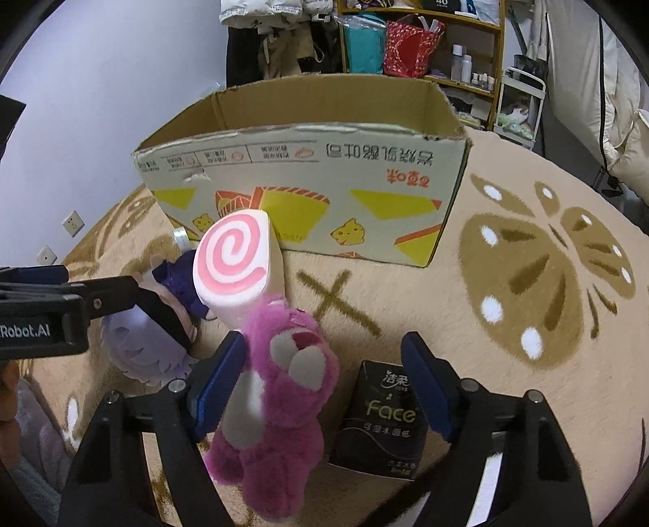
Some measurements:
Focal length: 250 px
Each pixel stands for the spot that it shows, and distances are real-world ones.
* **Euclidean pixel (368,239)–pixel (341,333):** 0.07 meters
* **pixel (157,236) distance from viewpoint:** 0.24 meters
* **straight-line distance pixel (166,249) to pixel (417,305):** 0.24 meters
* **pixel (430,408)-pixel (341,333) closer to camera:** pixel (430,408)
